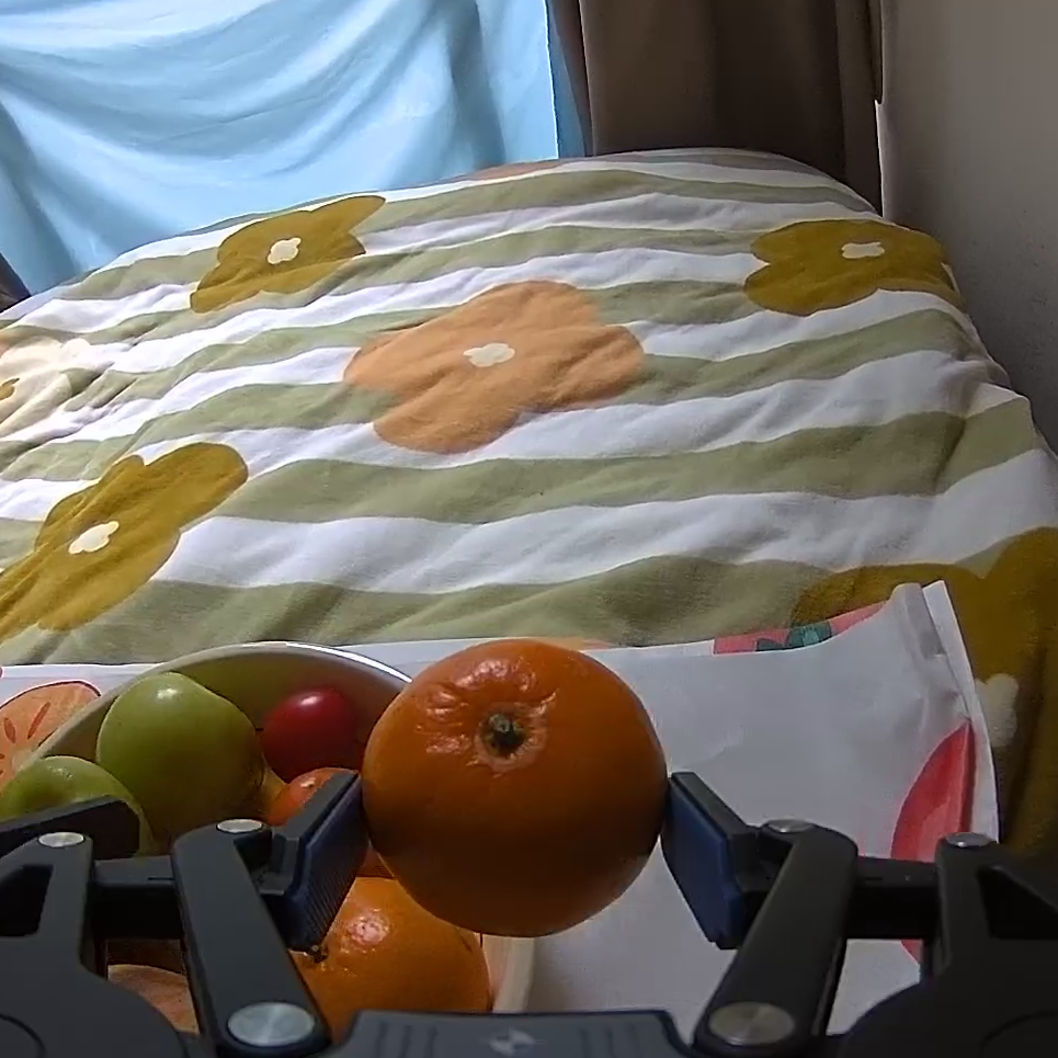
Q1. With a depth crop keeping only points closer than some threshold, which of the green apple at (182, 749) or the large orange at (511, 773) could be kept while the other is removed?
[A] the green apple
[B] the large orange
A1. [B]

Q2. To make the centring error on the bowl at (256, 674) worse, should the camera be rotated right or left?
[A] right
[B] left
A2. [A]

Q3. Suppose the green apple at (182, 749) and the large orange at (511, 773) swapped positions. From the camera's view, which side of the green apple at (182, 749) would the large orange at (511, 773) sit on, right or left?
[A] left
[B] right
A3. [A]

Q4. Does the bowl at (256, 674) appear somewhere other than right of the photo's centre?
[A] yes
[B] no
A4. [A]

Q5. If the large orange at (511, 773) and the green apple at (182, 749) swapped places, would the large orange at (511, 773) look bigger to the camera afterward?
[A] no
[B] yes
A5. [A]

